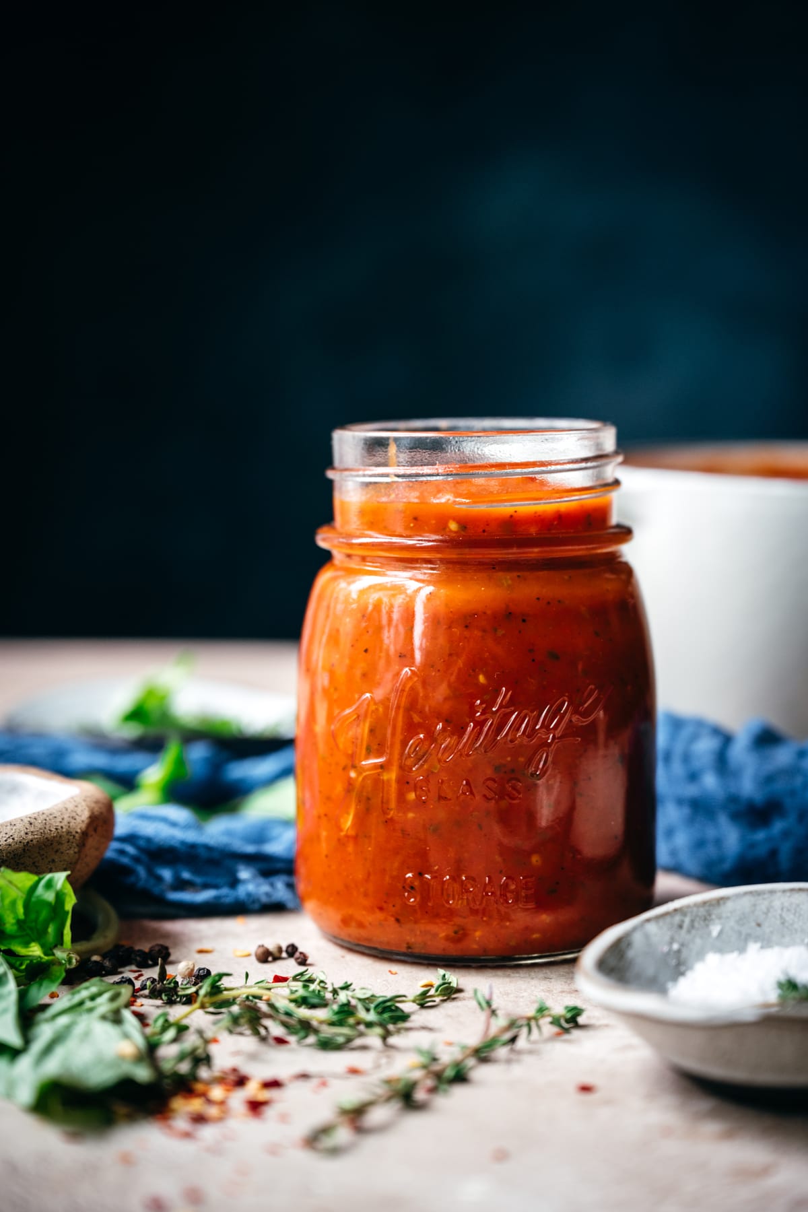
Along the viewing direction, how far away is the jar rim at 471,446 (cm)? 49.3 cm.
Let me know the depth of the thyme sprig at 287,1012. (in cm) 45.1 cm.
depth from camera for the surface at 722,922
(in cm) 46.6 cm.
